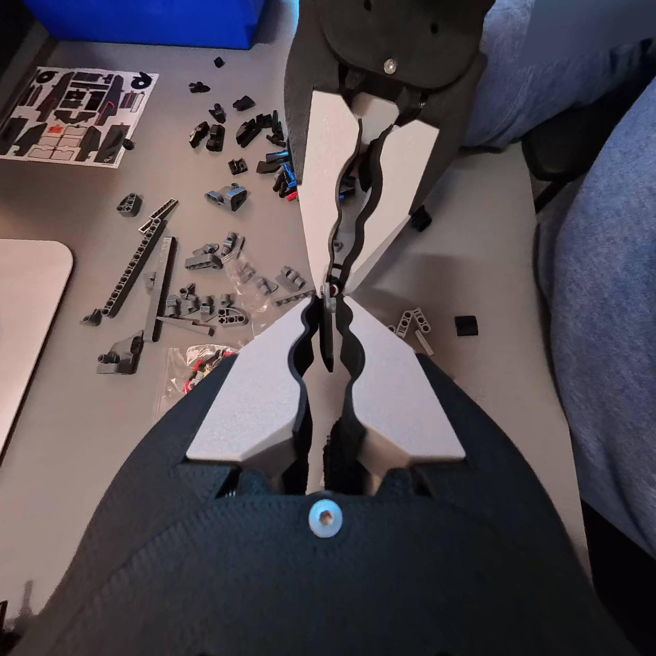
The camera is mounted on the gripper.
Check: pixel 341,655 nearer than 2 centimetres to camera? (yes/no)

no

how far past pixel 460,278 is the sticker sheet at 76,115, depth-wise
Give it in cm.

The sticker sheet at 76,115 sits 7.4 centimetres further back.

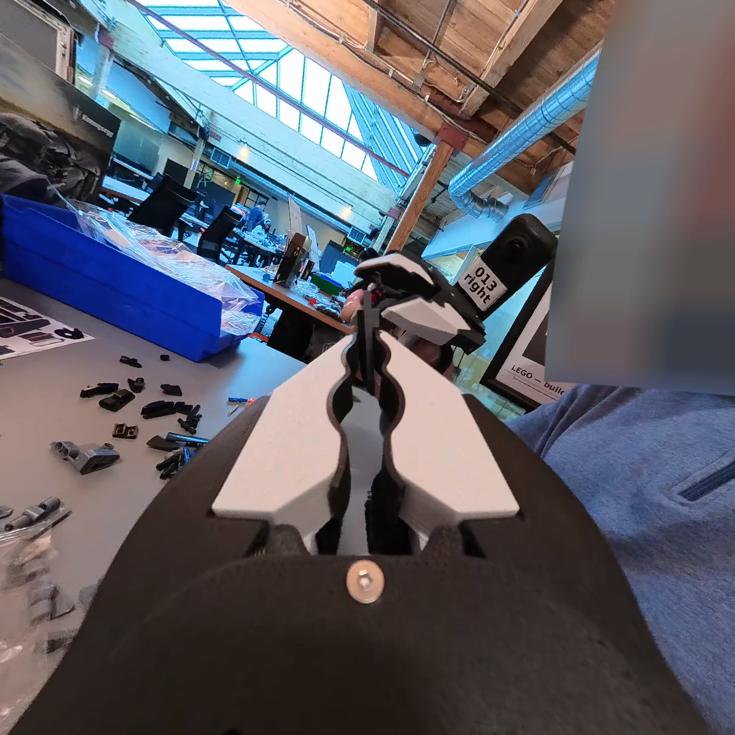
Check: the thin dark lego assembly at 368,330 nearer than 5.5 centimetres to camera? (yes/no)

no

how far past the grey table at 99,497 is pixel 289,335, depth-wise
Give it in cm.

Pixel 289,335 sits 156.8 centimetres further back.

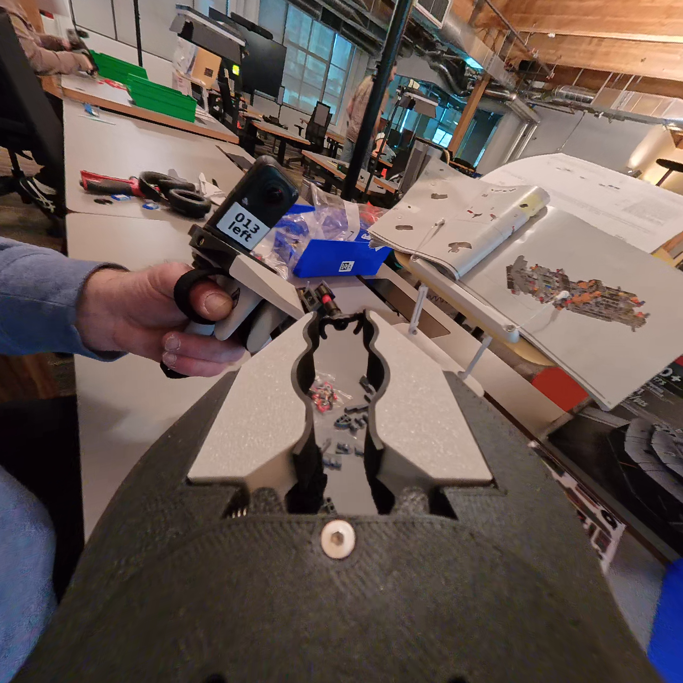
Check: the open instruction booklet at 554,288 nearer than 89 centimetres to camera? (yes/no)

yes

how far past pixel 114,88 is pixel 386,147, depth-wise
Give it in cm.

Pixel 386,147 sits 326.0 centimetres further back.

